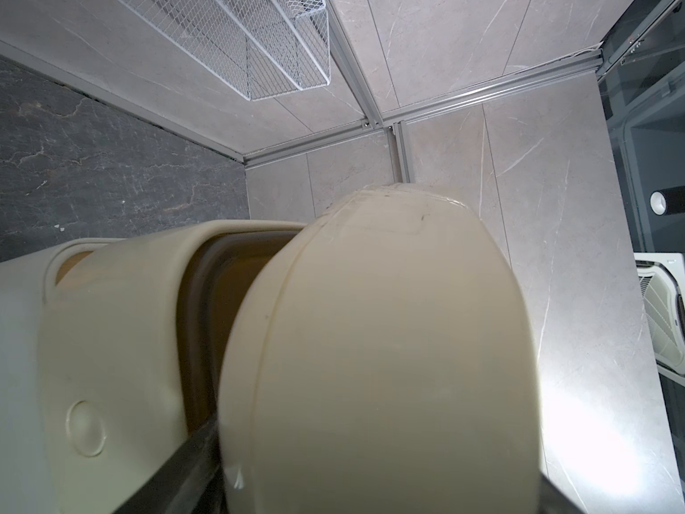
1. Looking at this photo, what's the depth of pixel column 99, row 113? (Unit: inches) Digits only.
20
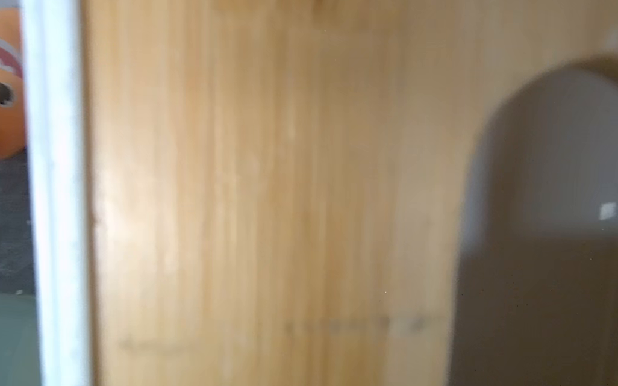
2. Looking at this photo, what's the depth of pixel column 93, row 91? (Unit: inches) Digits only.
2
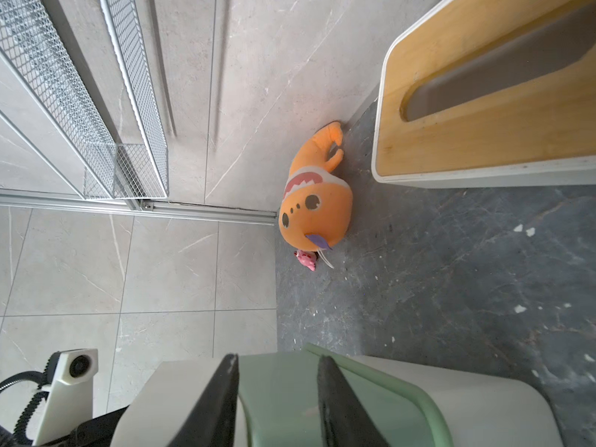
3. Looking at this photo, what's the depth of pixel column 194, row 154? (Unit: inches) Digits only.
21
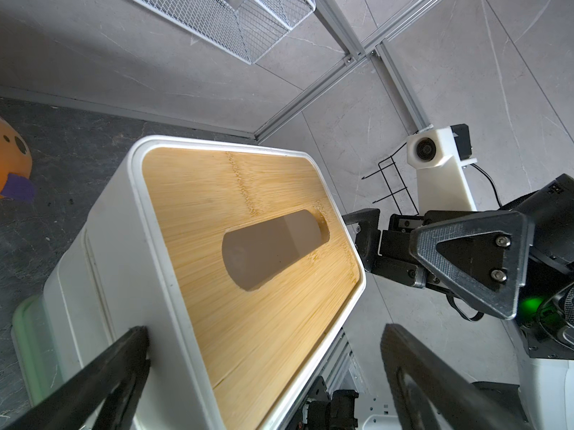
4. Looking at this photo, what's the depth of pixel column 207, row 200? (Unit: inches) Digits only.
4
